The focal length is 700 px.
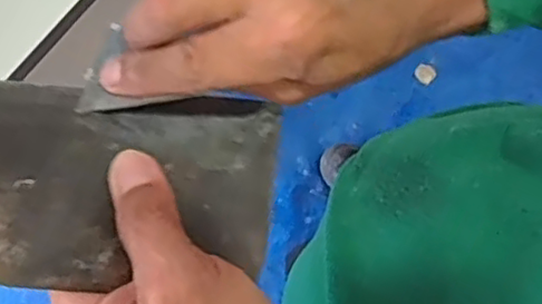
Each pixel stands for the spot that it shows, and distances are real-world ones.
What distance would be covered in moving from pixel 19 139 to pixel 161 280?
96 mm

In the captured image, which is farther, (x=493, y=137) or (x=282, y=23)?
(x=493, y=137)

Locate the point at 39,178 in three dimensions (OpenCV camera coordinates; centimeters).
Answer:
(-9.7, 1.1, 28.9)

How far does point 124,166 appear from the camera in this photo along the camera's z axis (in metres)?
0.29

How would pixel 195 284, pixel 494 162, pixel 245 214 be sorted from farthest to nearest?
1. pixel 494 162
2. pixel 245 214
3. pixel 195 284

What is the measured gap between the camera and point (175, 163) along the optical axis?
0.31 metres

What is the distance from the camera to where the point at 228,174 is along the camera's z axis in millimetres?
316

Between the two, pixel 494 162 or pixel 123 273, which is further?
pixel 494 162

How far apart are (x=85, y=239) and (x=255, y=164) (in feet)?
0.28

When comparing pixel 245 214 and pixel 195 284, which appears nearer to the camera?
pixel 195 284

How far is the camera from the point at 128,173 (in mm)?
291

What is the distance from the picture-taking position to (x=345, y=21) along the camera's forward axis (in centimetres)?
28.2

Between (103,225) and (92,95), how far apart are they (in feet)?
0.21

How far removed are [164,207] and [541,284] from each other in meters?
0.15

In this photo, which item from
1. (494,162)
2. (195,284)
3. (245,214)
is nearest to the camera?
(195,284)

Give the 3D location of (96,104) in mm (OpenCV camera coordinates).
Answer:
(-79, -22, 314)

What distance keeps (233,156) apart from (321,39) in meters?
0.07

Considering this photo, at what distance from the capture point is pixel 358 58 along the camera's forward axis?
0.962ft

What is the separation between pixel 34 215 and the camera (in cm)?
27.6

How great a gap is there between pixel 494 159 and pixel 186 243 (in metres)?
0.17

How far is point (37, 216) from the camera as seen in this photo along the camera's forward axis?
0.908ft

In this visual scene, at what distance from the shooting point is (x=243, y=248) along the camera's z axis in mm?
300

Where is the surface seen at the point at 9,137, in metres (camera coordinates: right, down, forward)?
(-0.114, -0.006, 0.300)
